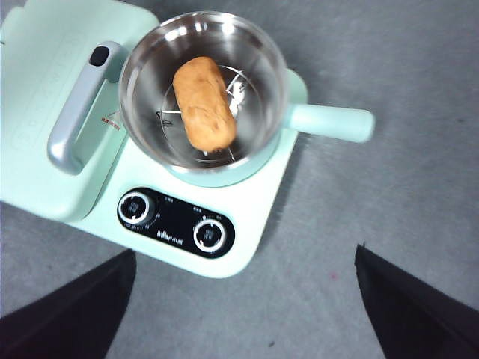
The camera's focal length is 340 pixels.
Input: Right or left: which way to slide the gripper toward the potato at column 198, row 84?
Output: left
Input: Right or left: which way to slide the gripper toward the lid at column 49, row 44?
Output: left
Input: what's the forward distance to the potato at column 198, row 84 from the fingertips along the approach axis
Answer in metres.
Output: 0.214 metres
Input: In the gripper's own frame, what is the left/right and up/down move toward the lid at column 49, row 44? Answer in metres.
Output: 0.219 metres left / 0.075 metres up
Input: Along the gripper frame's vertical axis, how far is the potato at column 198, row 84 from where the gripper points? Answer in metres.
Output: 0.041 metres up
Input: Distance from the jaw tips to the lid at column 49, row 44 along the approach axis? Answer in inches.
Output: 11.9 inches
